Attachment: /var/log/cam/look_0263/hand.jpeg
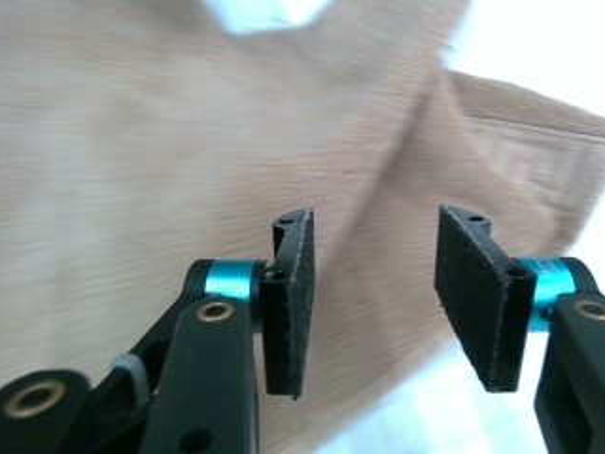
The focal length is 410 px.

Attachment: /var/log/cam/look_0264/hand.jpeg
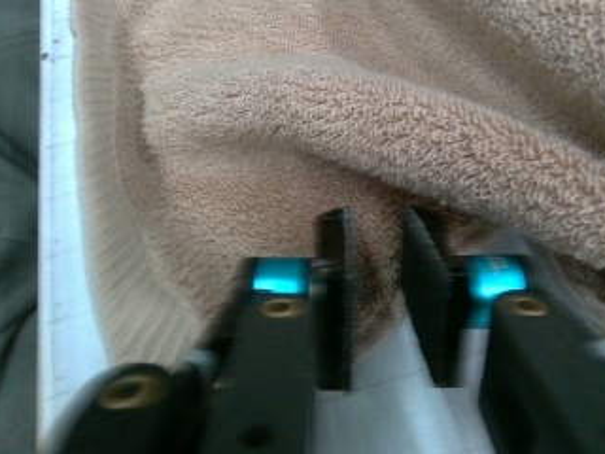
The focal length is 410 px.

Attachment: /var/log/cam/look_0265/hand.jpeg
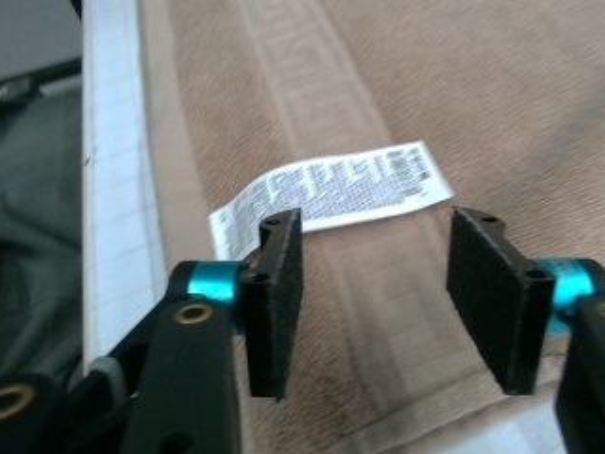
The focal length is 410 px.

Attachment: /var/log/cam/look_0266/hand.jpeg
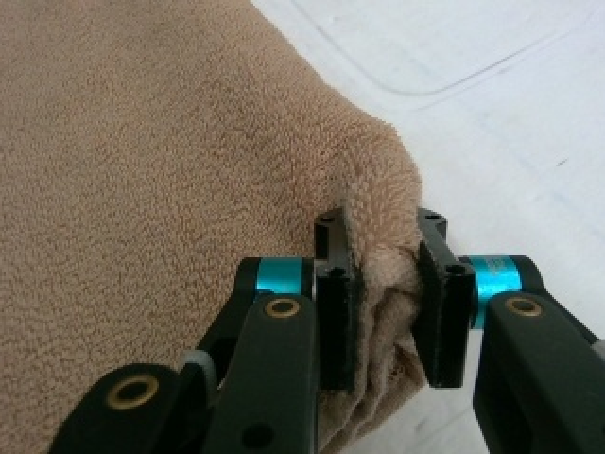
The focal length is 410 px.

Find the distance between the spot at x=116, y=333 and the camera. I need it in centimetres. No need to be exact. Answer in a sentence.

The spot at x=116, y=333 has a depth from the camera of 13 centimeters.

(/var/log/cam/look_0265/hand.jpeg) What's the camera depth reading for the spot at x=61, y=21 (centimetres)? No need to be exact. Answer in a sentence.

The estimated depth of the spot at x=61, y=21 from the camera is 138 centimeters.

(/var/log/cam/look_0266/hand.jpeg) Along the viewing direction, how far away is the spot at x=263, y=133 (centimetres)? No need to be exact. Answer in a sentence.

The camera sees the spot at x=263, y=133 at a depth of 14 centimeters.

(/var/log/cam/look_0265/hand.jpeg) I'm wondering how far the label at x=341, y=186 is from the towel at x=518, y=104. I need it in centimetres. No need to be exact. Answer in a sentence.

The actual distance between the towel at x=518, y=104 and the label at x=341, y=186 is close to 9 centimeters.

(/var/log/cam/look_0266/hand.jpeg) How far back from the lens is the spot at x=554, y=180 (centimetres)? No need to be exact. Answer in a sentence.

Seen from the camera, the spot at x=554, y=180 lies at a depth of 16 centimeters.

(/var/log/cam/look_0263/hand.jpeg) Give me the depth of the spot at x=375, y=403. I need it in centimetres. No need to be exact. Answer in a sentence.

The spot at x=375, y=403 appears at a camera distance of 16 centimeters.

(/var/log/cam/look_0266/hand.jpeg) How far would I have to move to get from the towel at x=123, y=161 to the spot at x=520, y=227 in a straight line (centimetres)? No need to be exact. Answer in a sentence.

The Euclidean distance from the towel at x=123, y=161 to the spot at x=520, y=227 measures 16 centimeters.

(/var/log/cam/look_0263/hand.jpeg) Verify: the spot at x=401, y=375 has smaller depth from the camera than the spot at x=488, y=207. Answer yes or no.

Yes.

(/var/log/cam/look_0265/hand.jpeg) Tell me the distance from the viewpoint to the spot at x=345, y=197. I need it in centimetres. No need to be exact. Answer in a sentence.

By my estimate, the spot at x=345, y=197 is 16 centimeters from the camera.

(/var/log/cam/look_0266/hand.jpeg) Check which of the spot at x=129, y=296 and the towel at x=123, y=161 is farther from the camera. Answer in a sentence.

Of the two, the spot at x=129, y=296 and the towel at x=123, y=161, the farther is the towel at x=123, y=161.

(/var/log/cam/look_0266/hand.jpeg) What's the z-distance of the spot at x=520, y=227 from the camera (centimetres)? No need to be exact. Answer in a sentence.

From where the picture was taken, the spot at x=520, y=227 is about 15 centimeters away.

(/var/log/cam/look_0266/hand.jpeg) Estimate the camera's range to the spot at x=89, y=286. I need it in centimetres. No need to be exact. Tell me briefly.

The spot at x=89, y=286 sits 14 centimeters from the camera.

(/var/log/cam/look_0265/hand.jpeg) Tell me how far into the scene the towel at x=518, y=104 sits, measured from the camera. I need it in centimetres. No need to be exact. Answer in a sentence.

Seen from the camera, the towel at x=518, y=104 lies at a depth of 18 centimeters.

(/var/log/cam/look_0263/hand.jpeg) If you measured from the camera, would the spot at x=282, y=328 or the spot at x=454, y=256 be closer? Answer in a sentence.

Of the spot at x=282, y=328 and the spot at x=454, y=256, the camera is closer to the spot at x=282, y=328.

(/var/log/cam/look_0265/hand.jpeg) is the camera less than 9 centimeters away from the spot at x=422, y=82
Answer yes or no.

No.

